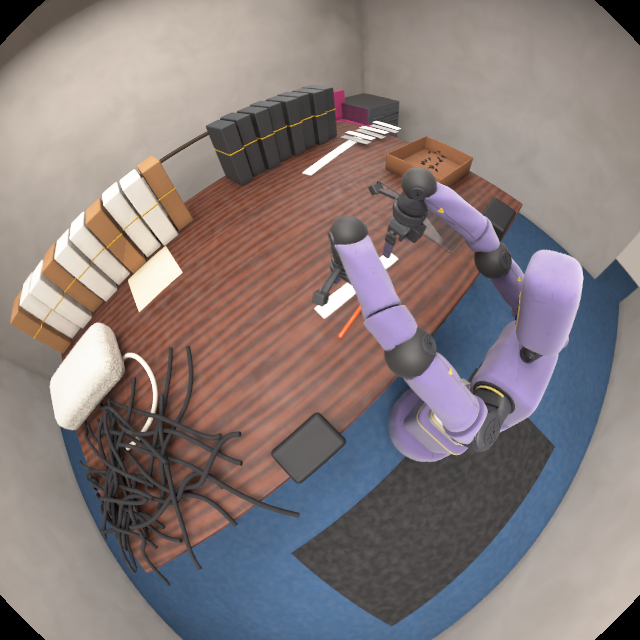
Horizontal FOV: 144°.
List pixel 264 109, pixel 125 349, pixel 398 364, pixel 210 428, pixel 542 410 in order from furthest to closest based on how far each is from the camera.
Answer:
pixel 542 410 → pixel 264 109 → pixel 125 349 → pixel 210 428 → pixel 398 364

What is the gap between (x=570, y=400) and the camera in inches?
45.46

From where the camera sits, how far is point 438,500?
107.4cm

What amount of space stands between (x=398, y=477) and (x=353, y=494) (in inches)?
10.45

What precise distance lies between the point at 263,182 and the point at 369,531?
1976mm

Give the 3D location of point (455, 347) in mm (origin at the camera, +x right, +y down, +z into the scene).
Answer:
(870, 177, 1468)

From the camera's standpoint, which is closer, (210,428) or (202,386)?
(210,428)

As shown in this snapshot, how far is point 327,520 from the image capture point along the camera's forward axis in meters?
1.106

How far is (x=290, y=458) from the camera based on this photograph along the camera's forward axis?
0.587 m

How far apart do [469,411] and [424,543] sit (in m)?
1.310

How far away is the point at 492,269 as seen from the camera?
411 mm

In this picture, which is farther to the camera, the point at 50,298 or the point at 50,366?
the point at 50,366

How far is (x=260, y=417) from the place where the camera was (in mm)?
675

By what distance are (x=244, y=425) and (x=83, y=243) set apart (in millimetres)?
1014

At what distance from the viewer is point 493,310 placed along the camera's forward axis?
1.544 m

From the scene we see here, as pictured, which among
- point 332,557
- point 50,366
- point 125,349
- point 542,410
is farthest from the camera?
point 50,366

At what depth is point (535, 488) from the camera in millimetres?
961

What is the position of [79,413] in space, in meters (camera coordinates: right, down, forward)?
(-0.938, 0.365, 0.624)

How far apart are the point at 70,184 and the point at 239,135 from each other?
1.445 meters

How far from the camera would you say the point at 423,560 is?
90.5cm

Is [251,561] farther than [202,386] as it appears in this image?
Yes

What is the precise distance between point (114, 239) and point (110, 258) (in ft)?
0.360

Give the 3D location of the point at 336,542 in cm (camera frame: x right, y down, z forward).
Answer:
(9.2, 124.0, 103.2)
